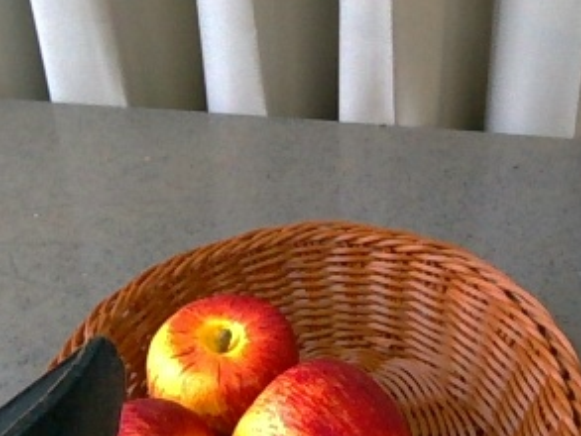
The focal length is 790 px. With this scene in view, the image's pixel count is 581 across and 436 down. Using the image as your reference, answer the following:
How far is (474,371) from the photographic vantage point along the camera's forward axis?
393mm

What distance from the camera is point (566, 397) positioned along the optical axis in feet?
1.054

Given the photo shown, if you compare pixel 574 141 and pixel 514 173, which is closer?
pixel 514 173

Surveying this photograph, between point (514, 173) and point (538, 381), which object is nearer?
point (538, 381)

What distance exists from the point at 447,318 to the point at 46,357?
0.757 ft

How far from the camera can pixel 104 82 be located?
0.726m

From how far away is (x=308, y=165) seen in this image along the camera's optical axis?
2.116 feet

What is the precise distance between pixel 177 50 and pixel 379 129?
201 mm

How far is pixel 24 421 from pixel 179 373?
0.269m

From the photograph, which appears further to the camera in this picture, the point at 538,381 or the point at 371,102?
the point at 371,102

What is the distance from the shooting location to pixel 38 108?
2.508 ft

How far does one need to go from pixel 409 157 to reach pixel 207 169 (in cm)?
16.6

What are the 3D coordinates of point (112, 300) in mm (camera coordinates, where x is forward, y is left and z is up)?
(401, 87, -40)

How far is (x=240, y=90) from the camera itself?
70.0cm

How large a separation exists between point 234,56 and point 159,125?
9.8cm

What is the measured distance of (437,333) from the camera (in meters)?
0.416

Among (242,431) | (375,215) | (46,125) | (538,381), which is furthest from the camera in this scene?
(46,125)

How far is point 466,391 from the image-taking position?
1.300ft

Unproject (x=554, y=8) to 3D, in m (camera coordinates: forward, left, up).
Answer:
(0.604, -0.208, 0.165)

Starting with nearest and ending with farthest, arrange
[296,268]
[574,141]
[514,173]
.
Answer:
1. [296,268]
2. [514,173]
3. [574,141]

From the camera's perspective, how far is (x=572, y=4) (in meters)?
0.597

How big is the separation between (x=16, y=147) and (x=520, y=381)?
0.495 metres

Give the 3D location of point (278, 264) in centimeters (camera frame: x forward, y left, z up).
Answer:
(43.7, 0.6, -2.5)
